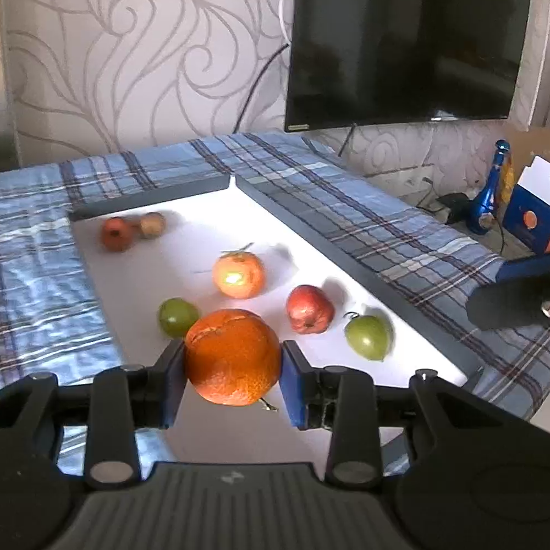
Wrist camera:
(1) How far from the dark red apple near (309, 309) is the TV near (410, 21) in centimetres?
Solution: 75.6
(2) How wide does the hand have to open to take the dark red apple near (309, 309) in centimetres?
Solution: 3.3
(3) Say the depth of the dark red apple near (309, 309). [centimetres]
Solution: 26.6
(4) The TV near (410, 21) is how far from the camera in centimetres?
Solution: 70.6
